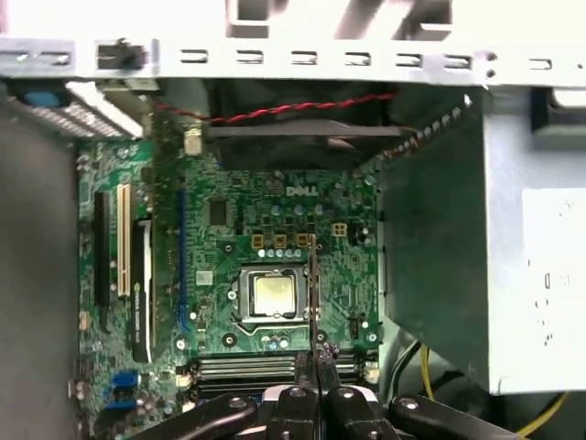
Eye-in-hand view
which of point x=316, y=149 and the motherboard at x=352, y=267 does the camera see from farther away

The motherboard at x=352, y=267

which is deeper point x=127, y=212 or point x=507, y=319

Point x=127, y=212

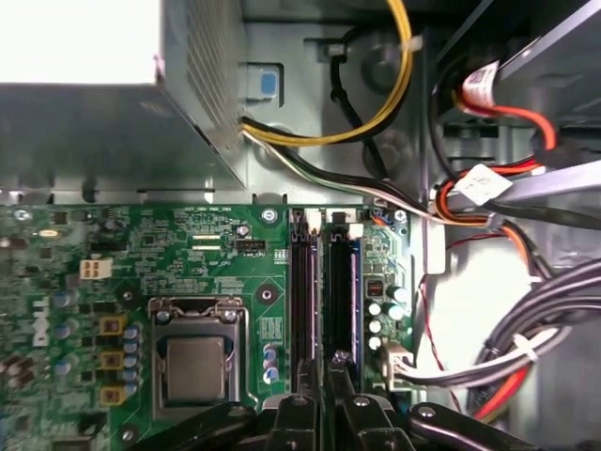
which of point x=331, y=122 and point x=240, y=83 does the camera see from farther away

Point x=331, y=122

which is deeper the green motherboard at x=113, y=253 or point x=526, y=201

The green motherboard at x=113, y=253

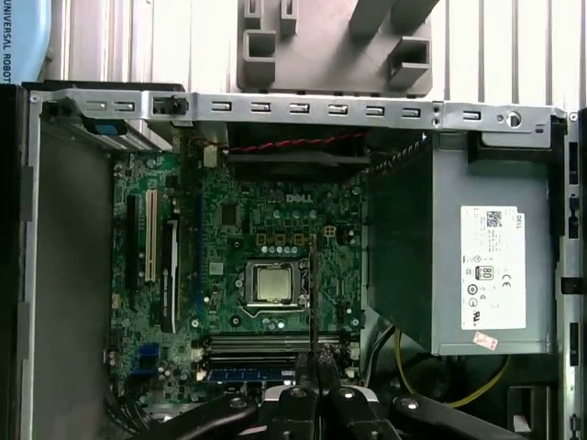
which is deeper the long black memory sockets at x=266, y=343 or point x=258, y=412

The long black memory sockets at x=266, y=343

